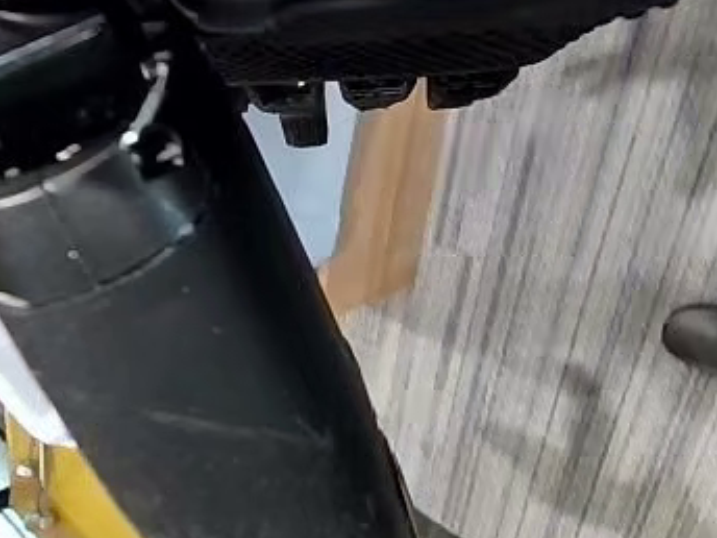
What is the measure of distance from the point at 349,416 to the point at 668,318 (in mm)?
640

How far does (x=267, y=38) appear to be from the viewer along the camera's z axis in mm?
64

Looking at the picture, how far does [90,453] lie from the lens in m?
0.062

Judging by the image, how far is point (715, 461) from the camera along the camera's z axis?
64.6cm

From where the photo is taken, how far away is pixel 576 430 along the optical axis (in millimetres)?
719

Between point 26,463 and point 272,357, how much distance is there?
4.152ft

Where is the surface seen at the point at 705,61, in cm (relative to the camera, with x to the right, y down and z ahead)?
(29.6, -17.9, 56.7)

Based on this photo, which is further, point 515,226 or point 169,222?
point 515,226

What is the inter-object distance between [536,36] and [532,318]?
0.674m

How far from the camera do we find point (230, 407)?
0.061 meters

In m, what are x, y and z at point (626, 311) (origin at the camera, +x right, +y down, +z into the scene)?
(0.263, 0.042, 0.658)

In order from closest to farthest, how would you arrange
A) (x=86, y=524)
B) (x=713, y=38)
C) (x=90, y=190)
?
(x=90, y=190) → (x=713, y=38) → (x=86, y=524)

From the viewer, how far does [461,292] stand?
763mm

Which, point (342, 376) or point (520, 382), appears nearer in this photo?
point (342, 376)

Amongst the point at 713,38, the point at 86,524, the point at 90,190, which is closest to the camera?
the point at 90,190

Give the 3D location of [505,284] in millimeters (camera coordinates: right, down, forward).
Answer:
(162, 17, 727)

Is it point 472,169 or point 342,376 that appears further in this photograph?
point 472,169

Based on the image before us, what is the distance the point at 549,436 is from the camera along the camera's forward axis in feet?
2.422

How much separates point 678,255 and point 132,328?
0.648 meters

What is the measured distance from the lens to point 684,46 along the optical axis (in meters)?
0.573

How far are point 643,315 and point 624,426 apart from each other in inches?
4.80

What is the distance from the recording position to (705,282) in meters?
0.613
